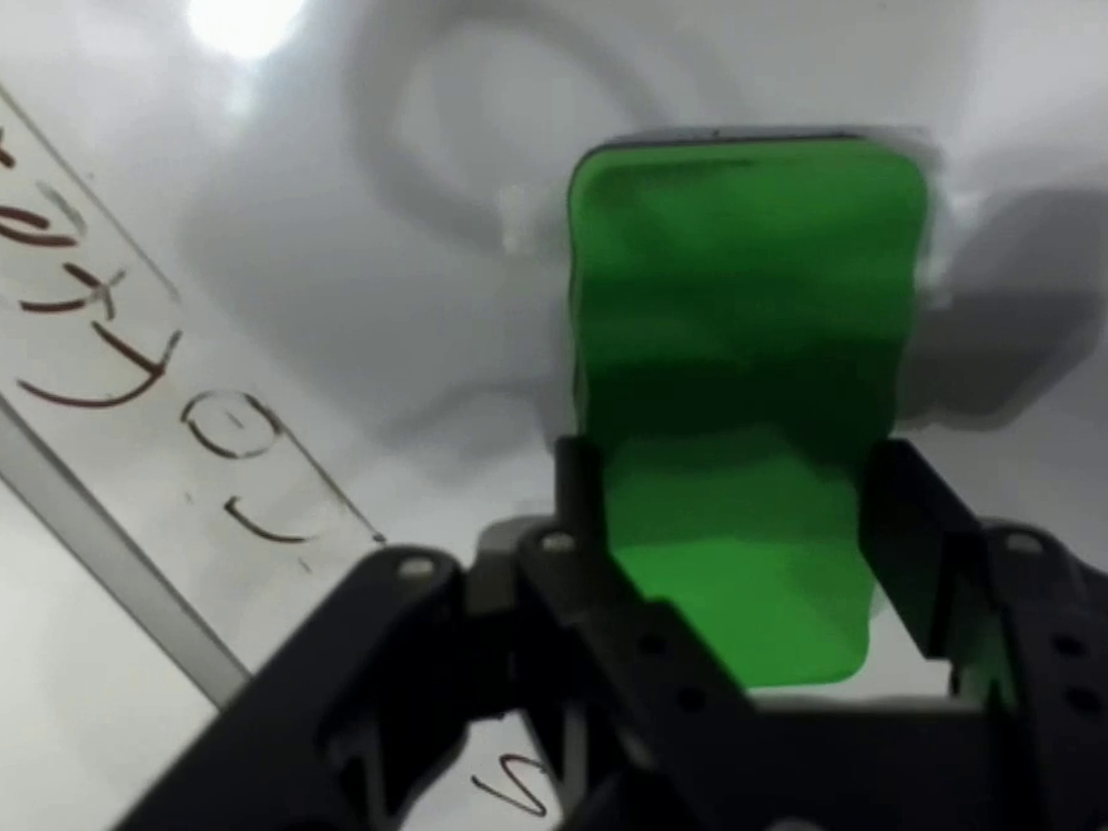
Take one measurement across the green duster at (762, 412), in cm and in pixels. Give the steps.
Actual size ≈ 5.6 cm
Edge pixels: (577, 412), (894, 412)
Apparent size = 894 - 577 = 317 px
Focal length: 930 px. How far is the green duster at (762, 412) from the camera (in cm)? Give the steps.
Distance = focal length × actual size / apparent size = 930 × 5.6 / 317 = 16.4 cm
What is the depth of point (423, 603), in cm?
11.0
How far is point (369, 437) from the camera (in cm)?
19.0
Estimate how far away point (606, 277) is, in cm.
15.3
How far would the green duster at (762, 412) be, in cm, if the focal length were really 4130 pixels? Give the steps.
Distance = focal length × actual size / apparent size = 4130 × 5.6 / 317 = 73.0 cm
